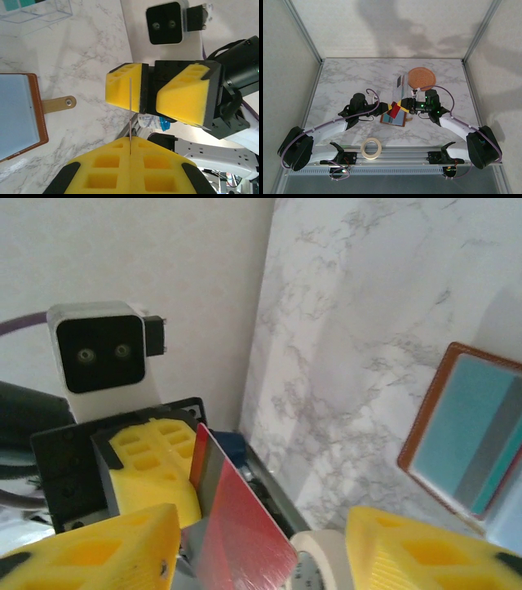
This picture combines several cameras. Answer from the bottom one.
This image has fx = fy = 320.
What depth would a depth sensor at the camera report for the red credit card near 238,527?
102 millimeters
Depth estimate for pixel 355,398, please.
334 millimeters
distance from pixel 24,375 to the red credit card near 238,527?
655 millimeters
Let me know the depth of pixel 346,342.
359 millimeters
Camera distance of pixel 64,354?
155 millimeters
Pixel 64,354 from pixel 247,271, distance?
610 millimeters
